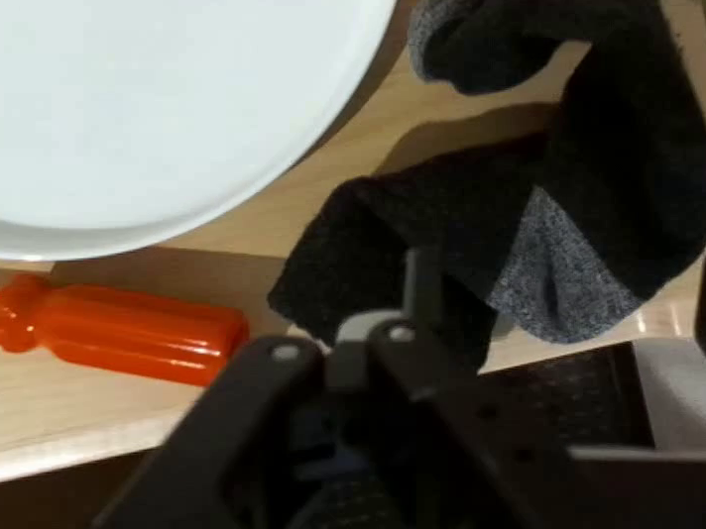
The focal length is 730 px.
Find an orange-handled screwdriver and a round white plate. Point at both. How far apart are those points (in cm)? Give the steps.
Orange-handled screwdriver: at (111, 329), depth ~ 24.8 cm
Round white plate: at (102, 9), depth ~ 27.0 cm
Difference in the image plane ~ 11.6 cm
Depth difference = 27.0 - 24.8 = 2.2 cm
Distance = sqrt(difference in the image plane**2 + depth difference**2) = sqrt(11.6**2 + 2.2**2) = 11.8 cm
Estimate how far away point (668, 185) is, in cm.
22.8
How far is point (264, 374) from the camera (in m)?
0.108
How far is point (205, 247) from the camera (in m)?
0.278
